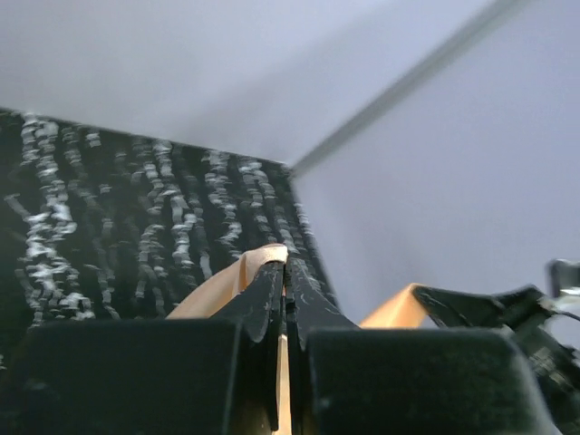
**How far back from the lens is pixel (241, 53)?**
23.5 in

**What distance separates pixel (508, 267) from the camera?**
27.2 in

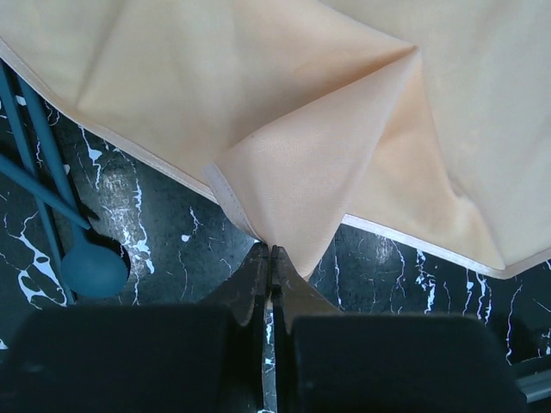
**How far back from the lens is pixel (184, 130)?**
9.0 in

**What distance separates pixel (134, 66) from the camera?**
8.4 in

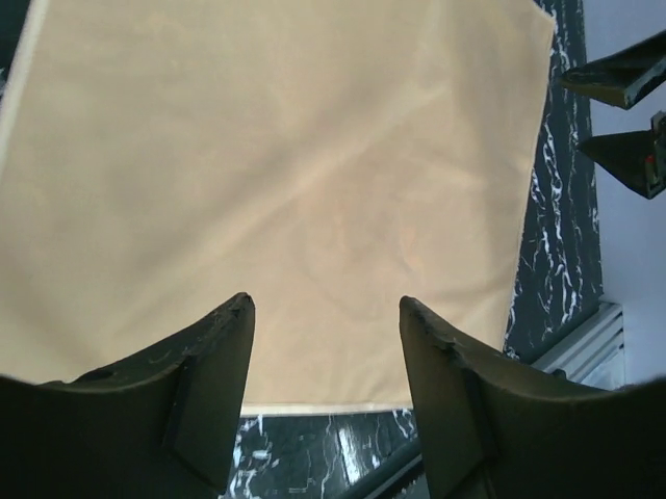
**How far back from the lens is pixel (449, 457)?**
3.4 in

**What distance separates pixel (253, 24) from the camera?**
11.2 in

